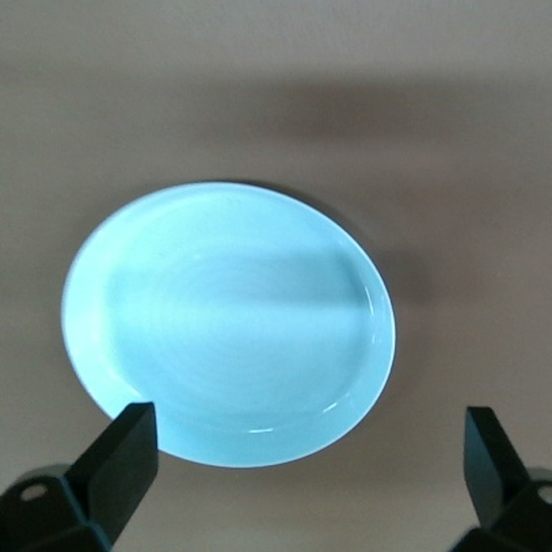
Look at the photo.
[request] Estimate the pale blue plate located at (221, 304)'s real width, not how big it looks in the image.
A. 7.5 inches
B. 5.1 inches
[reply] A
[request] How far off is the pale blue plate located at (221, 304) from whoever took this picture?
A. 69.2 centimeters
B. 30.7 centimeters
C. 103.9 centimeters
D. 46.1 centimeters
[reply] B
